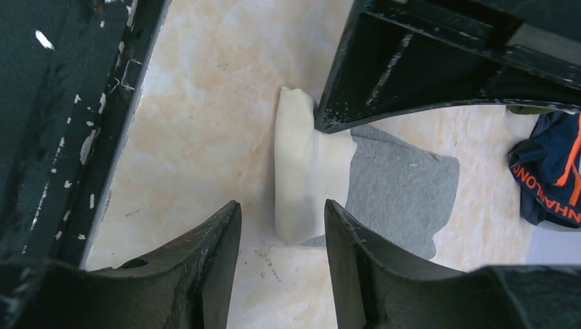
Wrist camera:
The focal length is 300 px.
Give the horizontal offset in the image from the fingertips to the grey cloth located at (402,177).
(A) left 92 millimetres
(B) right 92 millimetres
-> B
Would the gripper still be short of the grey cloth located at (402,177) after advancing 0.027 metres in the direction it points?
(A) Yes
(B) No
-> A
